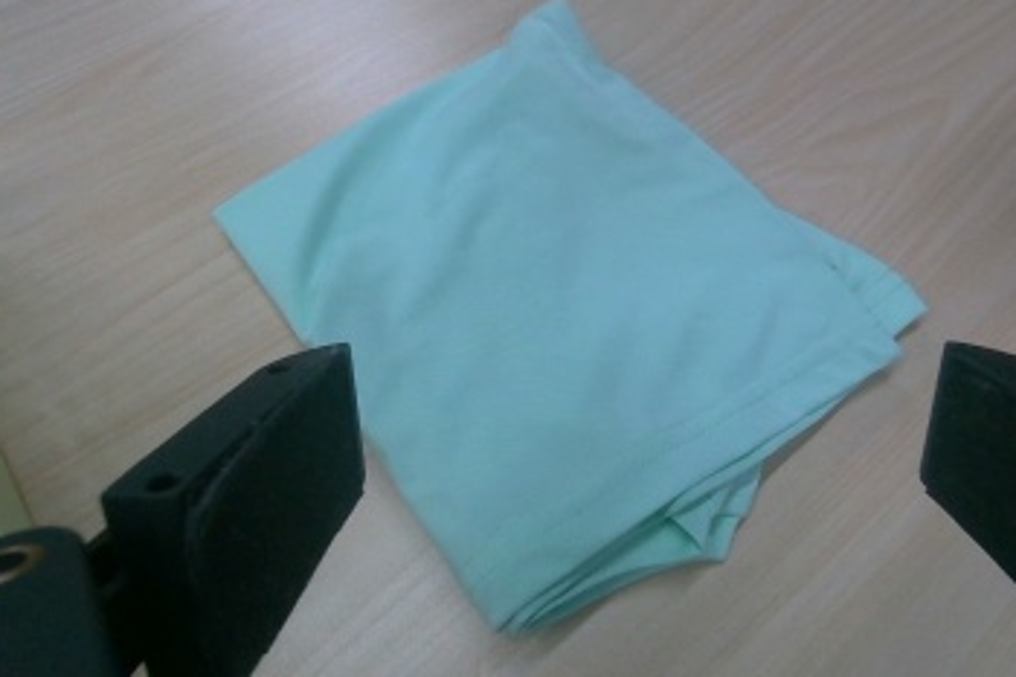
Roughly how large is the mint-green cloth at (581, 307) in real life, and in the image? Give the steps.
Real span ≈ 15.8 cm
Endpoints: (374, 447), (755, 191)
Apparent span = sqrt((755 - 374)^2 + (447 - 191)^2) = 459 px
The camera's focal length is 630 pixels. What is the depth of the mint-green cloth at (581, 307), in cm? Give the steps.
Distance = focal length * real span / apparent span = 630 * 15.8 / 459 = 21.7 cm
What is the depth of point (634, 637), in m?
0.176
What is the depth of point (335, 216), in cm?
24.1
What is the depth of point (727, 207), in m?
0.229
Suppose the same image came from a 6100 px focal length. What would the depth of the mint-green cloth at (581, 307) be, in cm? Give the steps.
Distance = focal length * real span / apparent span = 6100 * 15.8 / 459 = 210.0 cm
